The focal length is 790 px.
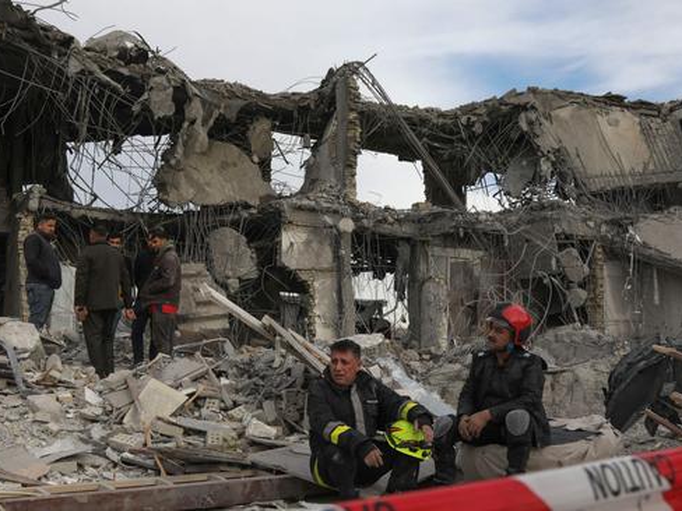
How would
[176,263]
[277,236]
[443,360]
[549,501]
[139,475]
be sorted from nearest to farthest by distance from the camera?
[549,501] < [139,475] < [176,263] < [443,360] < [277,236]

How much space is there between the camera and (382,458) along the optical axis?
464 centimetres

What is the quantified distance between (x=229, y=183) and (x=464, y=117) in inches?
210

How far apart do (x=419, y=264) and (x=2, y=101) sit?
27.8 feet

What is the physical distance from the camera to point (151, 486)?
5.03 metres

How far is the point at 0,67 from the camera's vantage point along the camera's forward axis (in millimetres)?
13424

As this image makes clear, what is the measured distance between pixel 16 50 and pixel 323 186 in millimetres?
5567

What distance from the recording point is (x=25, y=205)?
43.5ft

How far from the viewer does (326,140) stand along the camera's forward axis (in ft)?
50.3

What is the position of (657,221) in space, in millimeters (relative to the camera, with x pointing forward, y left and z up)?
(15117, -6143, 665)

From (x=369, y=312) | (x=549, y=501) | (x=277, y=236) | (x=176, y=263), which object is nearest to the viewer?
(x=549, y=501)

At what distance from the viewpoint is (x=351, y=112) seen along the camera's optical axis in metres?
15.4

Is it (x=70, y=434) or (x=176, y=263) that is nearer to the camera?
(x=70, y=434)

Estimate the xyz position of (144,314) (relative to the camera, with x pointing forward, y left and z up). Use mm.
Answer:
(8648, 2125, -644)

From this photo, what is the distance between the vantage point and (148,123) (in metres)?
15.0

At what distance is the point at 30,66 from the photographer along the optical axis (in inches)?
510

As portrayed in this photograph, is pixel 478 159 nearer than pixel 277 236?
No

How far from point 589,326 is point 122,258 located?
10030mm

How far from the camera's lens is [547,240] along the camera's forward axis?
14926 millimetres

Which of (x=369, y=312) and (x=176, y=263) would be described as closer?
(x=176, y=263)

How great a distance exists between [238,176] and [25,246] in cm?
694

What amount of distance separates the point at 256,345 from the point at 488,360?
329 inches

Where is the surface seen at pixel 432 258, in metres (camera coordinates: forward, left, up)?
(15.19, -1.77, -0.07)
